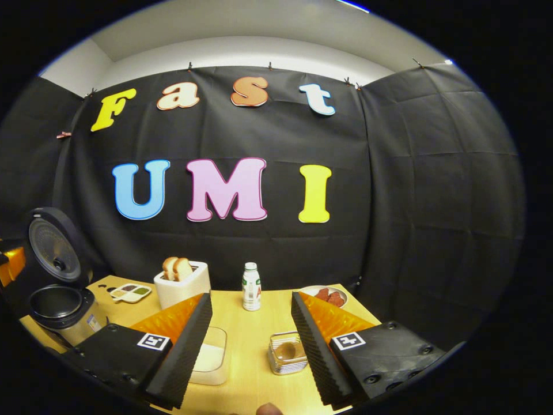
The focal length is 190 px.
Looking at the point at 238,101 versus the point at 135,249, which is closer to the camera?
the point at 135,249

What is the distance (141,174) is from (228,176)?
17.26 inches

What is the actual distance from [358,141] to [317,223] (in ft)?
2.044

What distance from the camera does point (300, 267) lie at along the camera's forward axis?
0.871 m

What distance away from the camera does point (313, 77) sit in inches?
37.72

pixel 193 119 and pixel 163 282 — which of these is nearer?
pixel 163 282

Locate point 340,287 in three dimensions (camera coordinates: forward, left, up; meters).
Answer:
(0.712, -0.291, -0.390)

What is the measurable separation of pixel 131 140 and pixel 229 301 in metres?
0.996

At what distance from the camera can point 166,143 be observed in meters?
0.735

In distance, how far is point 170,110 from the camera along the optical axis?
73.9cm

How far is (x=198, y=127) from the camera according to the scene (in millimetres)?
778

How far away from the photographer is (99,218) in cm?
60.7

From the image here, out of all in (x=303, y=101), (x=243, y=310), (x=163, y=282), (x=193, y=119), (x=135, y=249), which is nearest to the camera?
(x=163, y=282)

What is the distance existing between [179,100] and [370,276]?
1.559 meters

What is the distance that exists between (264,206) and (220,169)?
0.278 m

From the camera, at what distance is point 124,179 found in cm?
66.8

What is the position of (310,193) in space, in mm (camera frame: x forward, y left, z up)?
(893, -166, 78)

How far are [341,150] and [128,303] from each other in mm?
1303

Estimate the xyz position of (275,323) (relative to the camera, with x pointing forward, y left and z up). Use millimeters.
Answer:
(486, -11, -417)

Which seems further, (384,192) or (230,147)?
(384,192)

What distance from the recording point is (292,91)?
2.983 ft

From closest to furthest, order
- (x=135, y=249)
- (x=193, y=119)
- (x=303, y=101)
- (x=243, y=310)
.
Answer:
(x=243, y=310) < (x=135, y=249) < (x=193, y=119) < (x=303, y=101)

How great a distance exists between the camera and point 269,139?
0.859m
